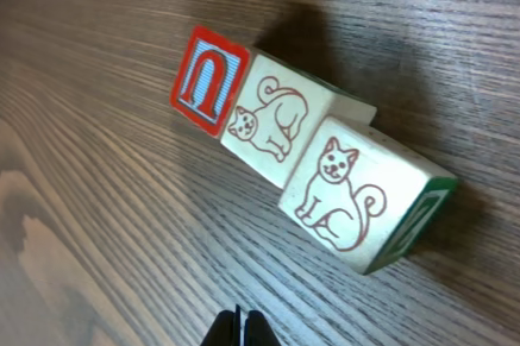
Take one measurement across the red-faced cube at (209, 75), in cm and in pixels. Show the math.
Physical size ≈ 2.9 cm
Edges: (191, 119), (225, 38)
Apparent size = sqrt((225 - 191)^2 + (119 - 38)^2) = 88 px
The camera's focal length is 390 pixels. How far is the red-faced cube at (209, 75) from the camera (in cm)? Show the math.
Distance from the camera = focal length * physical size / apparent size = 390 * 2.9 / 88 = 12.9 cm
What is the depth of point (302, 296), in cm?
14.0
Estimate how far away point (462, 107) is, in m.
0.105
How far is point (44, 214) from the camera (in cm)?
28.6
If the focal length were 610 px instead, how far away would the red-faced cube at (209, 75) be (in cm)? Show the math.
Distance from the camera = focal length * physical size / apparent size = 610 * 2.9 / 88 = 20.1 cm
